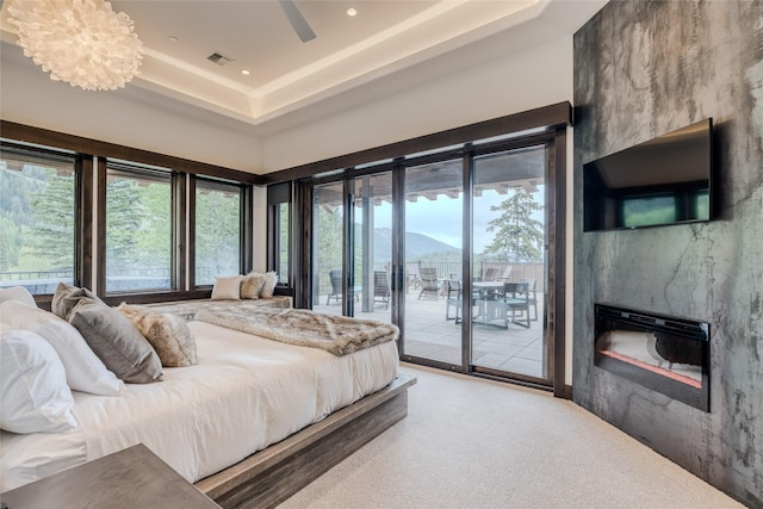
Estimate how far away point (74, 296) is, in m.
1.91
